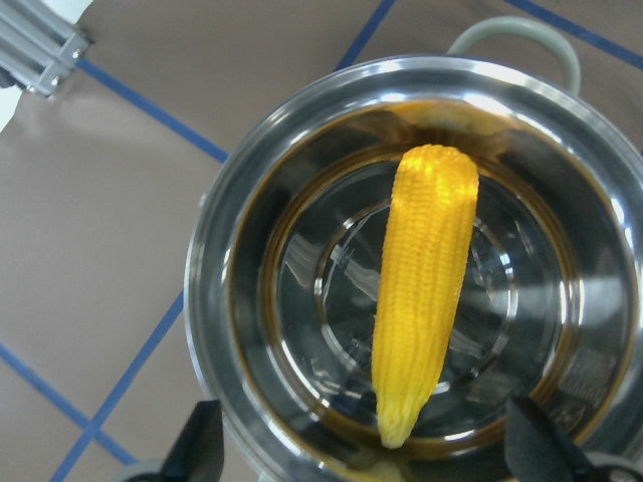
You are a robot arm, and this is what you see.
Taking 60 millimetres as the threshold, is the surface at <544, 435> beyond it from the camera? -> yes
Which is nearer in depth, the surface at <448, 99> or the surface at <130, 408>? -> the surface at <448, 99>
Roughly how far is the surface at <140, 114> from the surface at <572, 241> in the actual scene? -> 345 millimetres
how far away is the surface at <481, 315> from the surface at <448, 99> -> 139 millimetres
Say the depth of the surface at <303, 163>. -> 267 millimetres
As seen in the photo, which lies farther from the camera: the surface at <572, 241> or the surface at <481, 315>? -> the surface at <481, 315>
